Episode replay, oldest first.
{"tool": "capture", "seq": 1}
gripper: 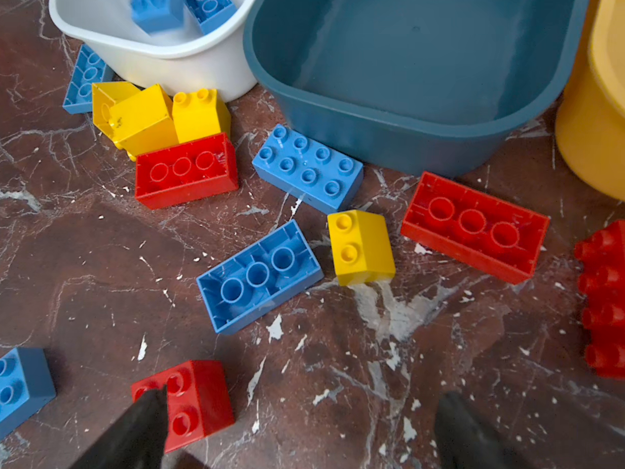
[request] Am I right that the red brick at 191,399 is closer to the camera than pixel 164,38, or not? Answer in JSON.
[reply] {"result": true}
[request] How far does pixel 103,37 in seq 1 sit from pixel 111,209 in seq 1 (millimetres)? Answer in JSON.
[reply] {"result_mm": 108}
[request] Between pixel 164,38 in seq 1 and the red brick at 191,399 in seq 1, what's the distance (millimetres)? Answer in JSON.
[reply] {"result_mm": 227}
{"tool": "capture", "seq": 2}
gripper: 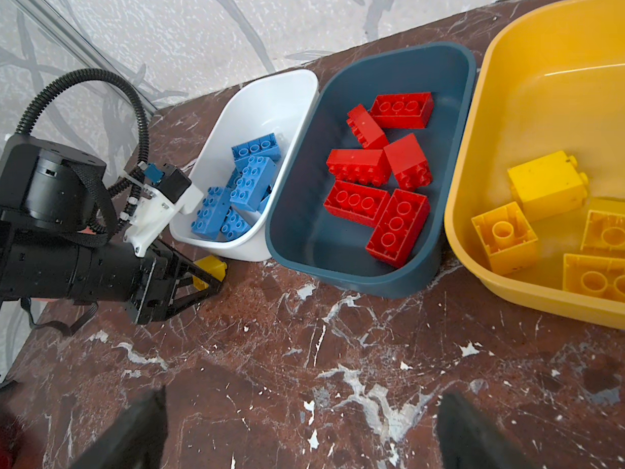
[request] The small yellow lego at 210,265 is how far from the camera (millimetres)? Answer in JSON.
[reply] {"result_mm": 418}
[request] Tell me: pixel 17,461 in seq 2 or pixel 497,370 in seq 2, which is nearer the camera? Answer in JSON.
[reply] {"result": "pixel 497,370 in seq 2"}
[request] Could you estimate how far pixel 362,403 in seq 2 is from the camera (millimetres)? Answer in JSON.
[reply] {"result_mm": 288}
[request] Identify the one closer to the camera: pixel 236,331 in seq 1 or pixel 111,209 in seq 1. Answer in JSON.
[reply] {"result": "pixel 236,331 in seq 1"}
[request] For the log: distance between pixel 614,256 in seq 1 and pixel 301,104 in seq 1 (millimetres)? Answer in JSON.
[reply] {"result_mm": 161}
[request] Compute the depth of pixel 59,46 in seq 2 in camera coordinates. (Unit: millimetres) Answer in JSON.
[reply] {"result_mm": 677}
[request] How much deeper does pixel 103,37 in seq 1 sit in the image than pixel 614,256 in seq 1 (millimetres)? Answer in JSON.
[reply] {"result_mm": 44}
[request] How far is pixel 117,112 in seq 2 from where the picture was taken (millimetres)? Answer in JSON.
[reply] {"result_mm": 782}
